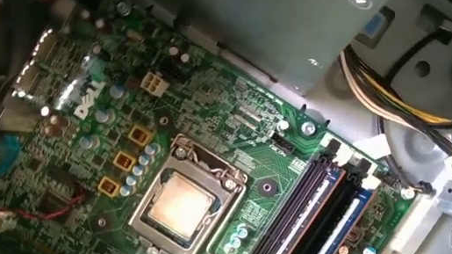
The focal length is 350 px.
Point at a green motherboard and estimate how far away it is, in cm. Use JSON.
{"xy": [154, 172], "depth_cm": 21.0}
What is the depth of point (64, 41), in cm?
20.9
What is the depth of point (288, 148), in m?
0.20
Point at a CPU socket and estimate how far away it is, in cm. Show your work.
Location: (188, 205)
Endpoints: (160, 248), (215, 156)
Span in pixels = √((215 - 160)² + (248 - 156)²) = 107 px
Physical span ≈ 6.6 cm
Depth = focal length · physical span / span in pixels = 350 · 6.6 / 107 = 21.6 cm
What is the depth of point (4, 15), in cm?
13.8
